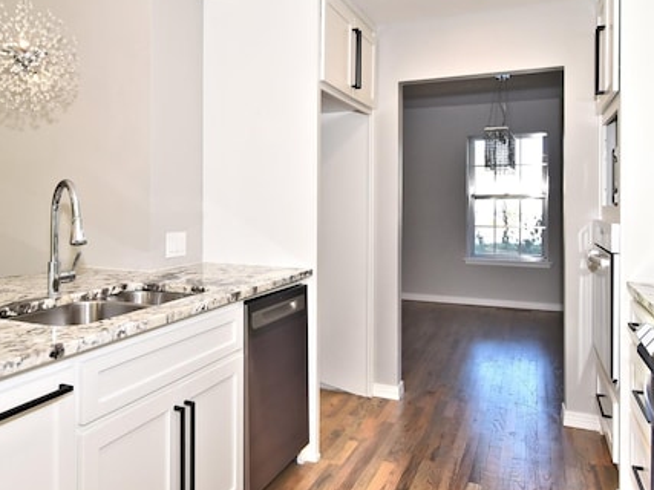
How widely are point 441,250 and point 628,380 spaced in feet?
16.3

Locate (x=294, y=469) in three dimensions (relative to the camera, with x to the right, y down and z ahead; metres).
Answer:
(-0.16, 1.06, 2.76)

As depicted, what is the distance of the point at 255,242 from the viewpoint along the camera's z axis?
292cm

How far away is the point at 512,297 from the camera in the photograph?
717 centimetres

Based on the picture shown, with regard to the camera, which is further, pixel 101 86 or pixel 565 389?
pixel 565 389

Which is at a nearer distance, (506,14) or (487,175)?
(506,14)

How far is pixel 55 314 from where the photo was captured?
6.47 ft

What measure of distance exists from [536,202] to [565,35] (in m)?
3.94

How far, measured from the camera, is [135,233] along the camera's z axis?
2609mm

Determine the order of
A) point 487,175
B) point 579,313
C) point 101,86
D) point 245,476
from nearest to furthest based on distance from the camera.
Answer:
point 245,476 < point 101,86 < point 579,313 < point 487,175

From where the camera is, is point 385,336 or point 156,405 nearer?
point 156,405

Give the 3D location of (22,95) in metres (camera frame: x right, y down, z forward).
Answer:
(-1.59, -0.78, 2.79)

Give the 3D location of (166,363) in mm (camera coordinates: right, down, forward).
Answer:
(-500, 367, 1742)

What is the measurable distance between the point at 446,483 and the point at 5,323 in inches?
79.4

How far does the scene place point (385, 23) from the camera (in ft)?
11.9

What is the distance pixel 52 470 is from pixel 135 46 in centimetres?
194

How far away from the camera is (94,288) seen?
7.07 feet

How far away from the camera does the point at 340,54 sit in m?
3.01

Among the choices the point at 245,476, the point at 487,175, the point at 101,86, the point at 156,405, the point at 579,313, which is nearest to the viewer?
the point at 156,405

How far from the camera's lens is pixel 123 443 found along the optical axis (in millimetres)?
1559

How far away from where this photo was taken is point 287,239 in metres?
2.87

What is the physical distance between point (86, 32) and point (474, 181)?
5.41 m

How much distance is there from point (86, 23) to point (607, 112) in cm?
263
